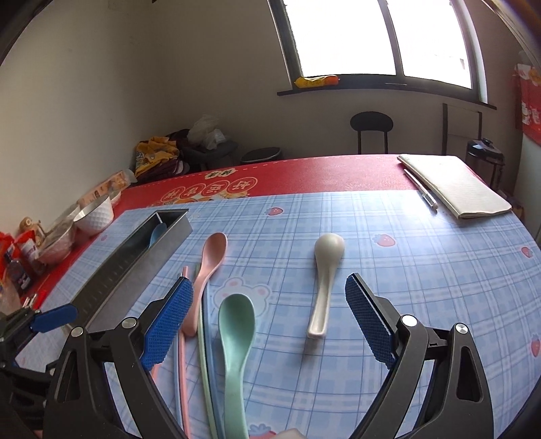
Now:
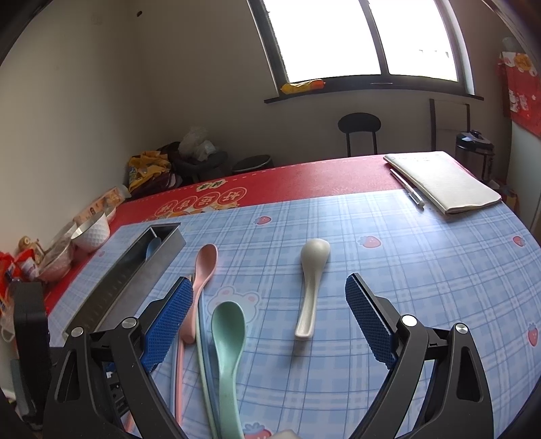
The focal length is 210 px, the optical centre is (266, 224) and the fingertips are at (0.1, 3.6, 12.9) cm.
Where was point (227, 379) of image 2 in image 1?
[234, 377]
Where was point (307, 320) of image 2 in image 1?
[320, 318]
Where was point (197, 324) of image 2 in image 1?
[200, 316]
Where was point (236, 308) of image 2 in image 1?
[245, 301]
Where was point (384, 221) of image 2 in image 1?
[398, 221]
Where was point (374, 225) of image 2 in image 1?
[389, 223]
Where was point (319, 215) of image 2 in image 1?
[332, 210]
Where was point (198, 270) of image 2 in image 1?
[205, 259]
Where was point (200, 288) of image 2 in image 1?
[205, 279]
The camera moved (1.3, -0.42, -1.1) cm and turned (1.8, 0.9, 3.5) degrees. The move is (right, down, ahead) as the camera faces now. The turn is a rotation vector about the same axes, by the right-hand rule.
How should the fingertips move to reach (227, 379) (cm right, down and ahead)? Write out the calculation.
Match in image 1: (234, 377)
Lens distortion: too large to triangulate
Estimated depth ≈ 13.4 cm
Right of the camera ≈ -3.2 cm
Down from the camera ≈ 12.6 cm
Offset = (right, down, depth) − fingertips = (-3.2, 12.6, 13.4) − (0.1, 3.6, 12.9) = (-3.3, 9.0, 0.5) cm
If I closed now, would that point be between the fingertips? no
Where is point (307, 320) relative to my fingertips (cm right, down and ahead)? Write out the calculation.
Match in image 1: (320, 318)
Lens distortion: too large to triangulate
Estimated depth ≈ 17.6 cm
Right of the camera ≈ 3.7 cm
Down from the camera ≈ 8.8 cm
Offset = (right, down, depth) − fingertips = (3.7, 8.8, 17.6) − (0.1, 3.6, 12.9) = (3.6, 5.2, 4.7) cm
If I closed now, would that point be between the fingertips? no
